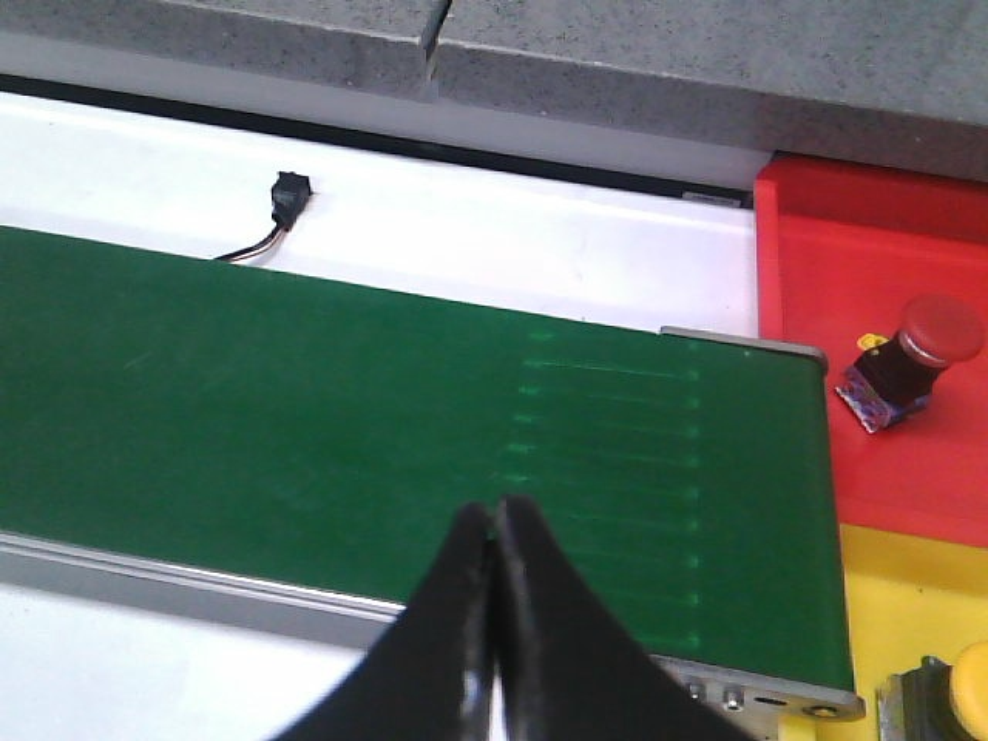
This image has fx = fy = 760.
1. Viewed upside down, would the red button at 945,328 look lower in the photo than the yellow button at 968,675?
yes
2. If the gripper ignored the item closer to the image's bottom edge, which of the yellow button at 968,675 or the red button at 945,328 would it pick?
the red button
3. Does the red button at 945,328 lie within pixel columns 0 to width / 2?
no
